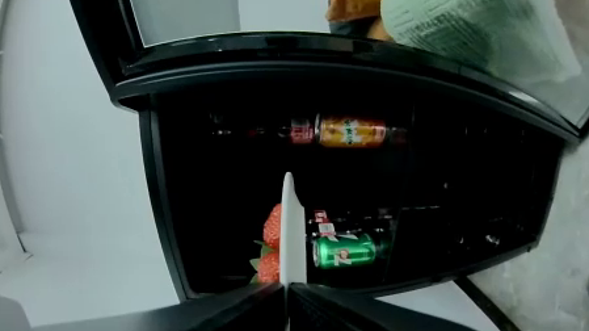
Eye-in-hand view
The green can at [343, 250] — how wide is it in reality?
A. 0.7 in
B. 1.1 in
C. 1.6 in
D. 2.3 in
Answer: D.
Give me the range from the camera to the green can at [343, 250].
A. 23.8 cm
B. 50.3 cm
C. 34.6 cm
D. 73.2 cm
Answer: C.
